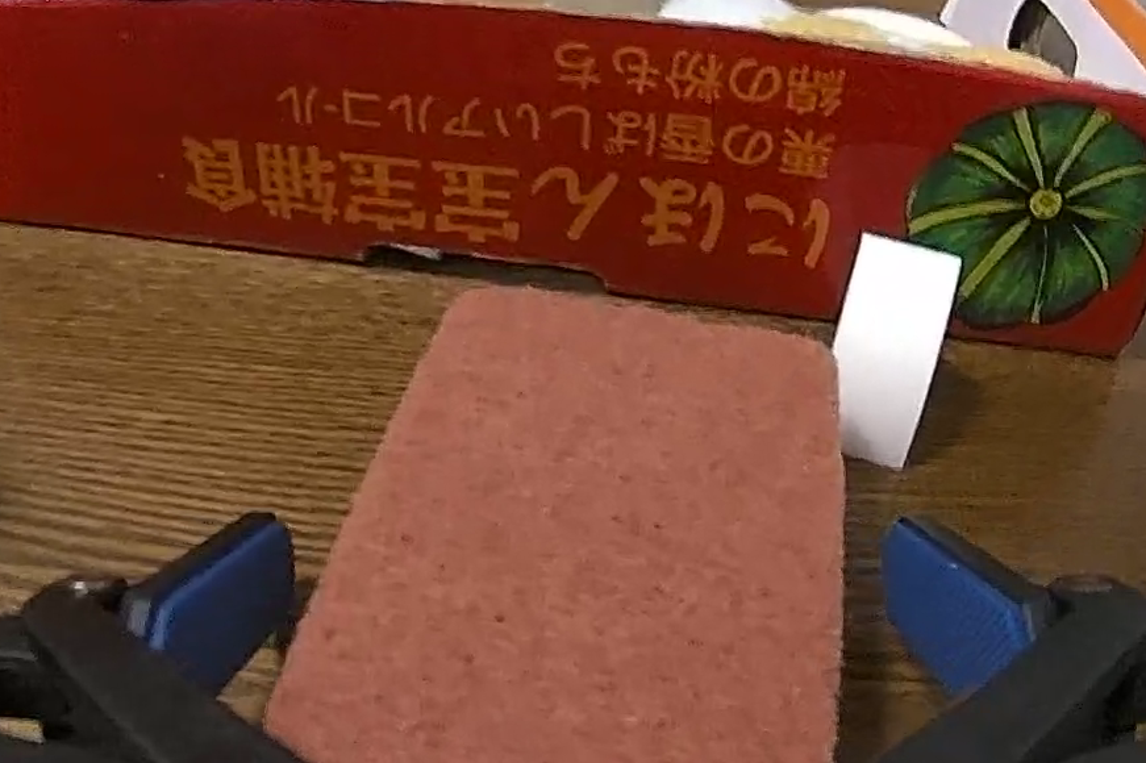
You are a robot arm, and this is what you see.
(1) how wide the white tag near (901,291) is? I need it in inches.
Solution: 0.8 in
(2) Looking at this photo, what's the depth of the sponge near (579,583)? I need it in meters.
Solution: 0.125 m
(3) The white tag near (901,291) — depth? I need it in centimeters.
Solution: 18.1 cm
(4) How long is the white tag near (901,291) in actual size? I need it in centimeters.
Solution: 4.4 cm
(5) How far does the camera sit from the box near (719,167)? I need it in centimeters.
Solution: 20.3 cm
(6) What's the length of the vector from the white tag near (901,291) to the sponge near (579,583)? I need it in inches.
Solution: 3.6 in
